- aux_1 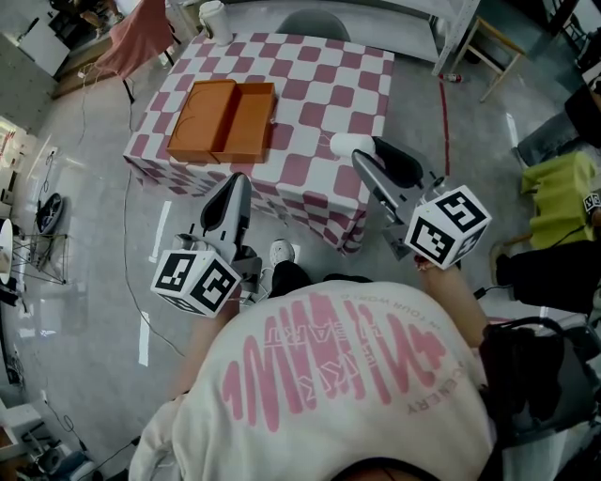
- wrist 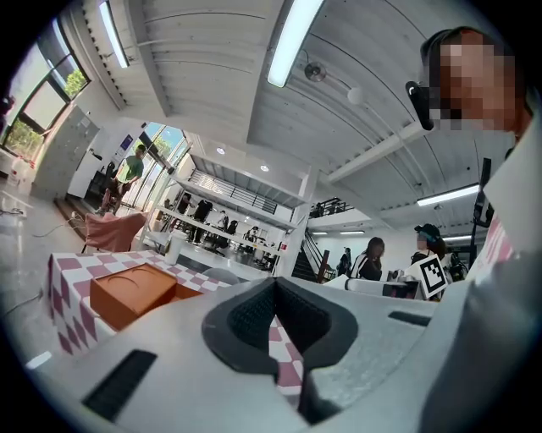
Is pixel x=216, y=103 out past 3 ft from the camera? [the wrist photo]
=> yes
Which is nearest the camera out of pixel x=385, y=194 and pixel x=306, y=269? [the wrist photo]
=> pixel x=385, y=194
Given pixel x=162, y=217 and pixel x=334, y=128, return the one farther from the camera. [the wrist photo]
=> pixel x=162, y=217
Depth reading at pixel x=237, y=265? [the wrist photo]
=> 6.2 ft
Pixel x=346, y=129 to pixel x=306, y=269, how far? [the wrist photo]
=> 16.0 ft
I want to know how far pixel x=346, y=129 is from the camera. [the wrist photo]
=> 5.0 ft
